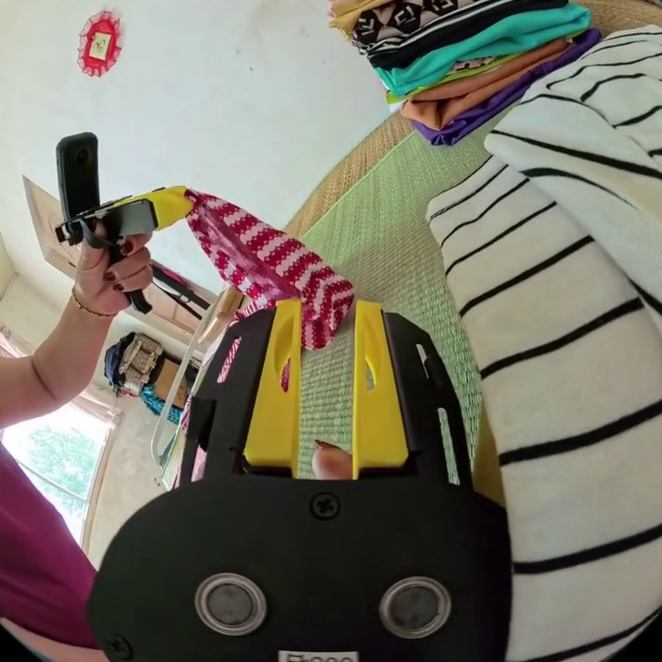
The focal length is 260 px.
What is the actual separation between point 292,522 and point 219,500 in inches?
0.65

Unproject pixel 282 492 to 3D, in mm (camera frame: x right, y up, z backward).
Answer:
(-10, -35, -50)

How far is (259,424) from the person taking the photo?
0.069 m

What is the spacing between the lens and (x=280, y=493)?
0.162ft

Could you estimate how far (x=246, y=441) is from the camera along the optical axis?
0.214 feet

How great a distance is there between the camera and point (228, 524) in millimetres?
43

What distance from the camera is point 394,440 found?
6.7 centimetres

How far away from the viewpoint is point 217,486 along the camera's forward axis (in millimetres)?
49

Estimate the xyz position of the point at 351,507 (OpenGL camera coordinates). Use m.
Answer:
(0.004, -0.037, -0.047)

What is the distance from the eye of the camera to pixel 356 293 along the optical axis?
302 mm

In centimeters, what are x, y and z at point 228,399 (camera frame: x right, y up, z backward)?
(-3.1, -2.1, -7.4)

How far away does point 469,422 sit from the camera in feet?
0.419

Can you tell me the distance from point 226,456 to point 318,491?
2.7 cm

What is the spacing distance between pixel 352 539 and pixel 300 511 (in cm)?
1.2

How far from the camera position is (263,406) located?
7.3cm

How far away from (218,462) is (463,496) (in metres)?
0.061
